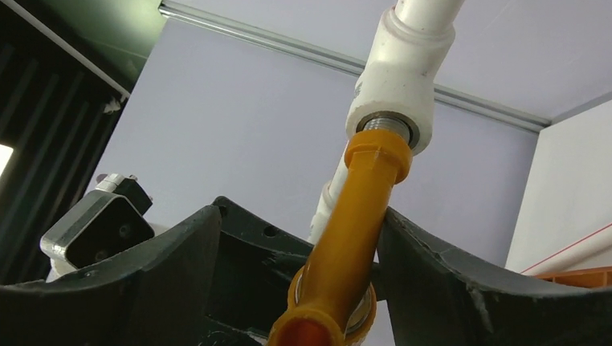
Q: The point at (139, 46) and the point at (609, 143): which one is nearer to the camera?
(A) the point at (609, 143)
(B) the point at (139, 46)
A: A
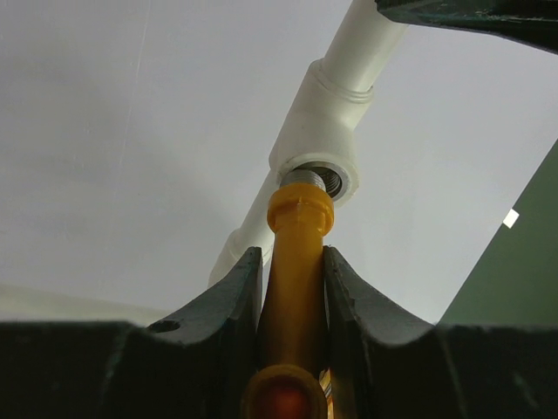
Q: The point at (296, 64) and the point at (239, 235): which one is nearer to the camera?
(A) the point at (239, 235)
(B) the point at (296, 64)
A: A
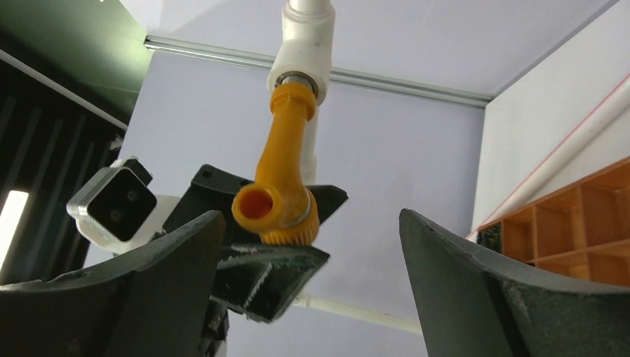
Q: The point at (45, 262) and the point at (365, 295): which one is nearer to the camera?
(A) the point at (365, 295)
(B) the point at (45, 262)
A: A
